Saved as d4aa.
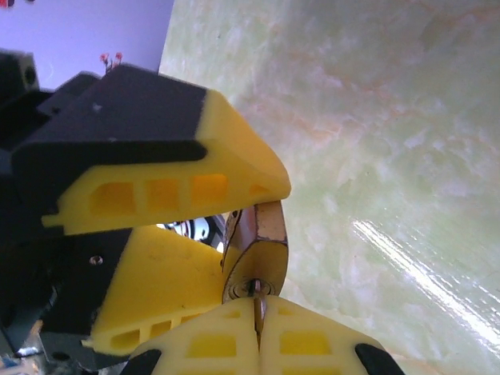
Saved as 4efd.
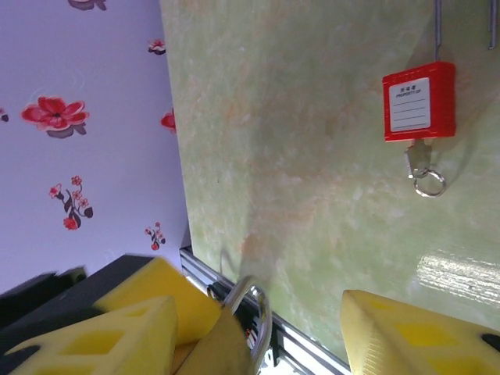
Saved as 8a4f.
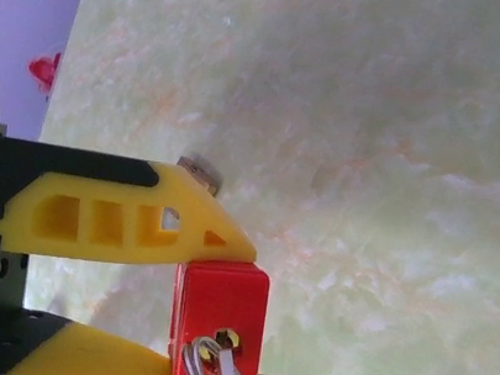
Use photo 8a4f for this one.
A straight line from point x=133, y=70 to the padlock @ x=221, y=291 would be 16.9 inches long.
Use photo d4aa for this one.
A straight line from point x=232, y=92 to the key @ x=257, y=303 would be 12.4 inches long.
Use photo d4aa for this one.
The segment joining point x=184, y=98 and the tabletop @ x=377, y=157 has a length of 6.6 inches.
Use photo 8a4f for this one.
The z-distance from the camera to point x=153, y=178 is 4.5 inches.
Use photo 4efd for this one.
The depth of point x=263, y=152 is 15.1 inches.
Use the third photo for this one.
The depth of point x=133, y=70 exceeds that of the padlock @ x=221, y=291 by 15.3 inches.
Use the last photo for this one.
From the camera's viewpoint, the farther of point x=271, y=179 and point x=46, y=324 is point x=271, y=179.
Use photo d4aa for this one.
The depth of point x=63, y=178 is 2.6 inches.
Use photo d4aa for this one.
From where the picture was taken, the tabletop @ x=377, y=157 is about 8.5 inches away.
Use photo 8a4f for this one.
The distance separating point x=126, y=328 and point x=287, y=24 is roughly 11.2 inches.
